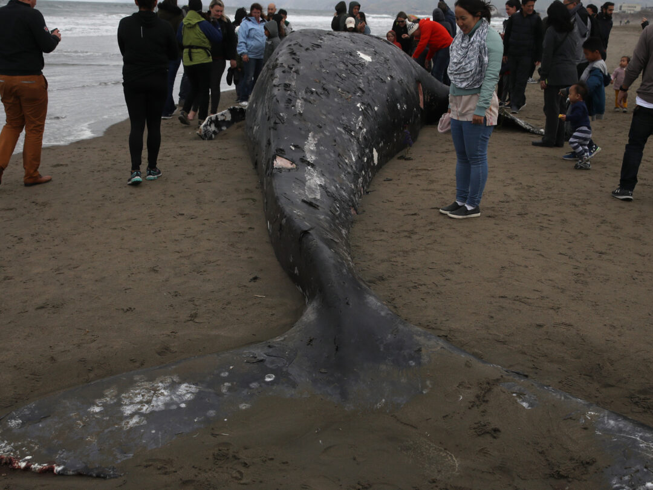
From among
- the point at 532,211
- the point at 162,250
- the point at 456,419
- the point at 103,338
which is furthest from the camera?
the point at 532,211

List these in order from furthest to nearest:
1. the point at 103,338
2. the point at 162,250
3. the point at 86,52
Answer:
the point at 86,52 > the point at 162,250 > the point at 103,338

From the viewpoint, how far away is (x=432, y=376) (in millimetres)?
2798

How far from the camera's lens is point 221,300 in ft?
13.6

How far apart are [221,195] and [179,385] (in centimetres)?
382

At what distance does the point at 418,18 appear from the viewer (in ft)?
39.3

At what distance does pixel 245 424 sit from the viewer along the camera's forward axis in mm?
2583

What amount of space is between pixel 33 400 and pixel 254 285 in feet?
5.43

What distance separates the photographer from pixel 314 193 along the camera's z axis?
4641 millimetres

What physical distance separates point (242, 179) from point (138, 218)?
5.00 ft

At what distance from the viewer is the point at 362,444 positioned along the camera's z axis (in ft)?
8.22

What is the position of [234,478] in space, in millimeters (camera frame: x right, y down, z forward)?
(-352, 897, 2364)

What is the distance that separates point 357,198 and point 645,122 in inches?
117

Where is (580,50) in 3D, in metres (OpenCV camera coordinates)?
(3.77, -2.88, 8.97)

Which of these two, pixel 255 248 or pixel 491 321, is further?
pixel 255 248

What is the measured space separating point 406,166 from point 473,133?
213cm

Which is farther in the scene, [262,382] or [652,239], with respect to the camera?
[652,239]

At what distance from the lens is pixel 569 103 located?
814 cm

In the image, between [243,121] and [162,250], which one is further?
[243,121]

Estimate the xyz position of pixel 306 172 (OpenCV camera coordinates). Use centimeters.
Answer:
(-16, -57, 487)

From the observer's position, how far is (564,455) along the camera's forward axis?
2379 millimetres

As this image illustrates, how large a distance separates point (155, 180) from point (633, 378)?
17.4 ft

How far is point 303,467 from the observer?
2406 mm
